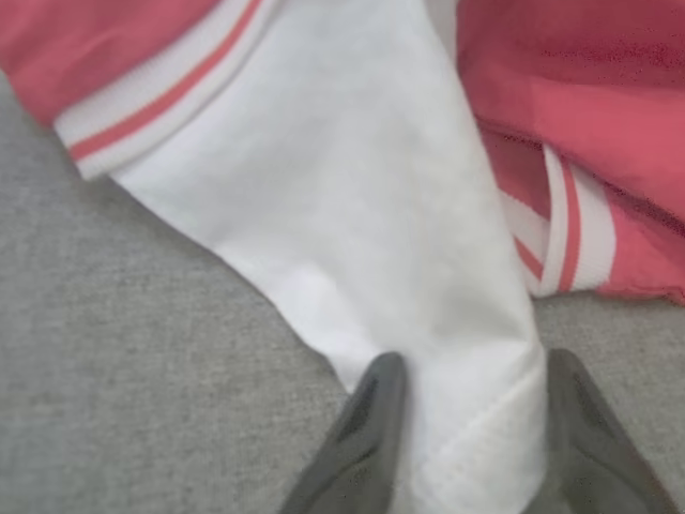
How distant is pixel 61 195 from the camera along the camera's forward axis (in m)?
0.141

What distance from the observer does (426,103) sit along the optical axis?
0.095 metres

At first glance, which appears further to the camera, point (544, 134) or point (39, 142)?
point (39, 142)

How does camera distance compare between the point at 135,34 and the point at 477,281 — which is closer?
the point at 477,281

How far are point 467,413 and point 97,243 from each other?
90 millimetres

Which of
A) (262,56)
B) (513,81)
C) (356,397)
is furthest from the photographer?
(513,81)

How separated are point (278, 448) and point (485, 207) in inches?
2.29

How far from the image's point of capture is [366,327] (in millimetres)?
108

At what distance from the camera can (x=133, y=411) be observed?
104 mm

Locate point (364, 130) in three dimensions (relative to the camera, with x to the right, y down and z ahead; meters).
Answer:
(0.005, -0.024, 0.104)

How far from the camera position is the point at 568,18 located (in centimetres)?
13.6

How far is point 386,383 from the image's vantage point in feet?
0.300

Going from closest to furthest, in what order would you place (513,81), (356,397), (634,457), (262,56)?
(634,457) < (356,397) < (262,56) < (513,81)

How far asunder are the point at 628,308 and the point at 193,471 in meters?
0.102

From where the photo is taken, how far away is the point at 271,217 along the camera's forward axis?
4.75 inches

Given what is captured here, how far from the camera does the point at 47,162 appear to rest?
5.86 inches

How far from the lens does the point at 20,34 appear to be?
5.09 inches

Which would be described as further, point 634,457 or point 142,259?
point 142,259

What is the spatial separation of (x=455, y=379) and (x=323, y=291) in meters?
0.035

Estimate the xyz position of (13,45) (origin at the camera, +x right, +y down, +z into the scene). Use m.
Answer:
(-0.066, -0.043, 0.129)

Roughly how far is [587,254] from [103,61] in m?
0.115

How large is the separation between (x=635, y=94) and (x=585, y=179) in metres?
0.029

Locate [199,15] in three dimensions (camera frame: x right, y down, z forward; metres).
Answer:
(-0.028, -0.049, 0.123)
